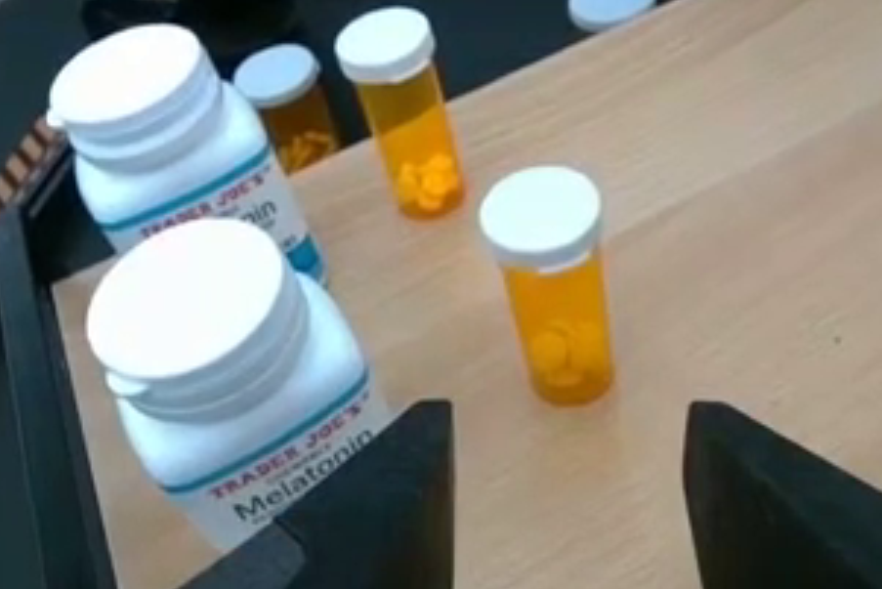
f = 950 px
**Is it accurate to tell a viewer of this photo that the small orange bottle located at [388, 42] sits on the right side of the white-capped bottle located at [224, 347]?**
yes

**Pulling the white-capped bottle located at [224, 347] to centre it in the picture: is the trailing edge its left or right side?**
left

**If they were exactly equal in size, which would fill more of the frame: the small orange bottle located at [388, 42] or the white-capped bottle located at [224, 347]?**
the white-capped bottle

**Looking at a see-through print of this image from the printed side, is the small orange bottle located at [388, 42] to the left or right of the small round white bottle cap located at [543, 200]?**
left

